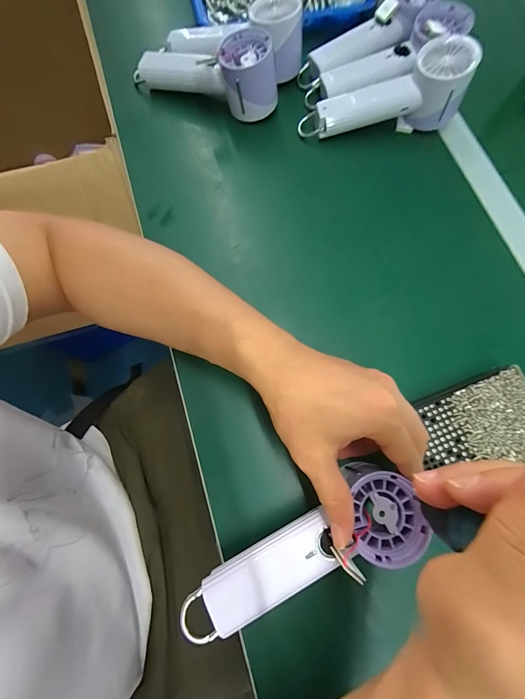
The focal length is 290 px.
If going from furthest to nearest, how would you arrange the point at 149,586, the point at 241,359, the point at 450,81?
1. the point at 149,586
2. the point at 450,81
3. the point at 241,359

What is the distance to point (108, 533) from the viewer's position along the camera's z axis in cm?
32.8

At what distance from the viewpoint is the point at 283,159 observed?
14.64 inches

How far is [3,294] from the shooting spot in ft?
0.727

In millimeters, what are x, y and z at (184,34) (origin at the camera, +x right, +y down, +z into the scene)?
(-98, -396, 366)

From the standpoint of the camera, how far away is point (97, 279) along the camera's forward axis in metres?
0.238

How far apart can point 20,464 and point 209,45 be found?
1.738 feet

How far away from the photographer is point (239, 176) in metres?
0.372

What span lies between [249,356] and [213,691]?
0.475 meters

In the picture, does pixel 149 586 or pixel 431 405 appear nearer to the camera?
pixel 431 405

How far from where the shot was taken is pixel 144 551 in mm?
356

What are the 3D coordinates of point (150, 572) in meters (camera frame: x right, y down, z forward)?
(-0.136, 0.270, 0.352)

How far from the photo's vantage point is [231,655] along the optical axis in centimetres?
36.9

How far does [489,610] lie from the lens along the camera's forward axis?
0.094 m

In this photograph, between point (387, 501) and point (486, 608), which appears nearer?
point (486, 608)

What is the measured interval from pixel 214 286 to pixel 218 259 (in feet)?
0.334

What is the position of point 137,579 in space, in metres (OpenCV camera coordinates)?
(-0.146, 0.268, 0.339)

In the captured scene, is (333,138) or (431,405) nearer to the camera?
(431,405)

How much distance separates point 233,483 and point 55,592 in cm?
16.9

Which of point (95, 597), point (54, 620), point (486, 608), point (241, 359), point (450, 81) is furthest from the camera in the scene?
point (450, 81)

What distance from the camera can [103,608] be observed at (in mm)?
279

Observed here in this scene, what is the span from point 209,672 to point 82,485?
29.0 cm

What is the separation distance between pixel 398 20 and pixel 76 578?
0.721 meters
